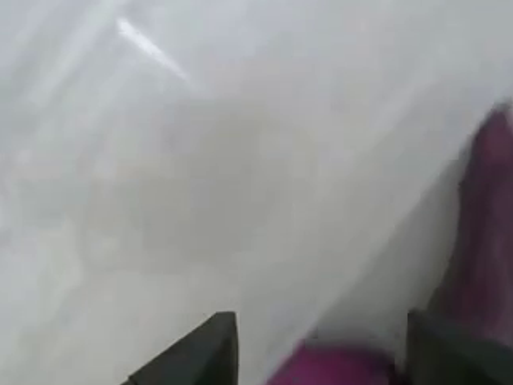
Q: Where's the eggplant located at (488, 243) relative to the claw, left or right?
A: right
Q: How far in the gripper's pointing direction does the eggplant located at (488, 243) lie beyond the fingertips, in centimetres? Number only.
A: 6.8
